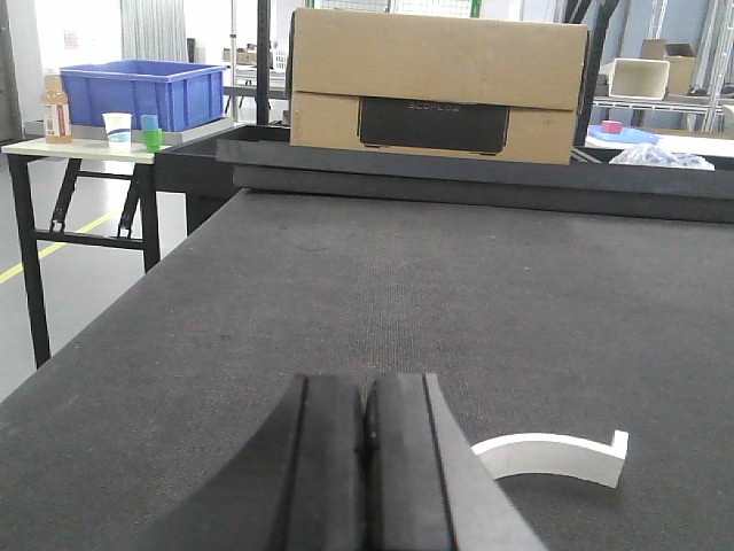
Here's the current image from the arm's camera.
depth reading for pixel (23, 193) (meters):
1.408
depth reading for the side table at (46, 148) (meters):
1.363
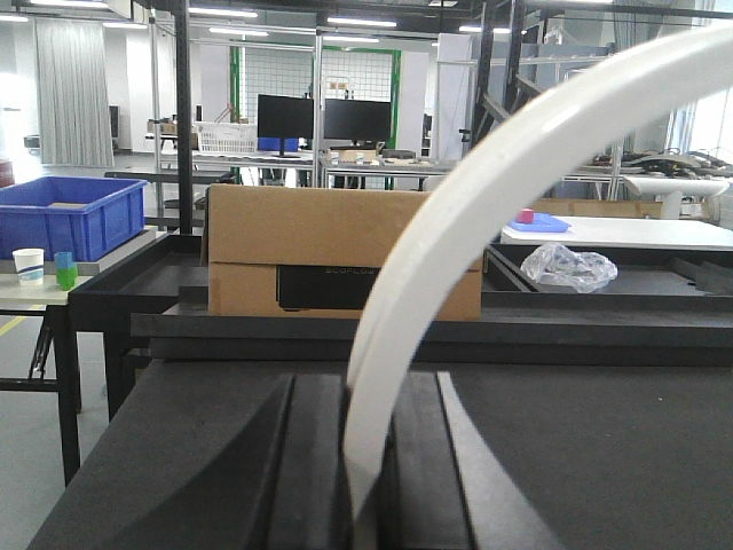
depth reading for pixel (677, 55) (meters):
0.073
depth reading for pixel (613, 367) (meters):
0.976
